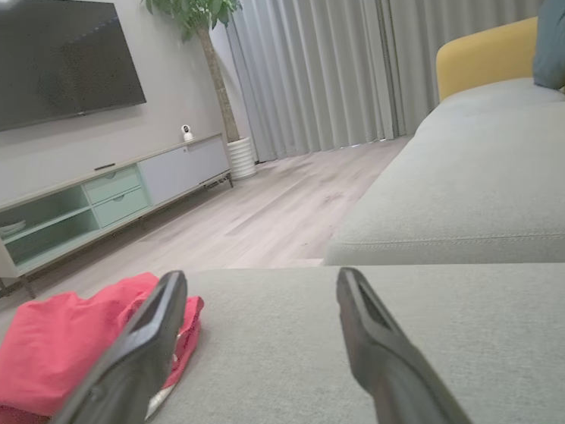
What's the z-distance of the garment at pixel (x=51, y=373) from the camera in feet? Tell me briefly.
0.9 ft, roughly.

What is the depth value of the spot at (x=159, y=137) in feet? Tell me briefly.
10.4 ft from the camera.

From where this photo was taken, how far away is the spot at (x=23, y=240) in feet? Answer in a sentence.
It's about 6.3 ft away.

